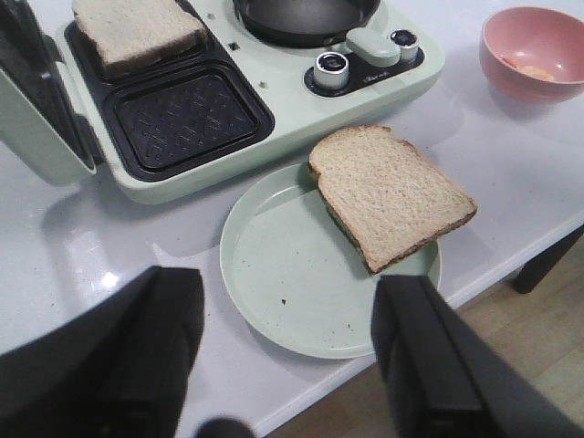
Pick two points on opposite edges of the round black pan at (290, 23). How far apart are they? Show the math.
True size: about 12.6 cm
Opposite edges: (245, 23), (365, 23)
Apparent size = 365 - 245 = 120 px
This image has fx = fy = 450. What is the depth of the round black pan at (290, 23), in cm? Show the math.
Depth = focal length * true size / apparent size = 450 * 12.6 / 120 = 47.2 cm
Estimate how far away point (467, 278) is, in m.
0.39
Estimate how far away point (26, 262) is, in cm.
38.8
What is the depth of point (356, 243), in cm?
37.3
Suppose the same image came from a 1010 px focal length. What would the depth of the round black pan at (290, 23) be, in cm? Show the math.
Depth = focal length * true size / apparent size = 1010 * 12.6 / 120 = 106.0 cm
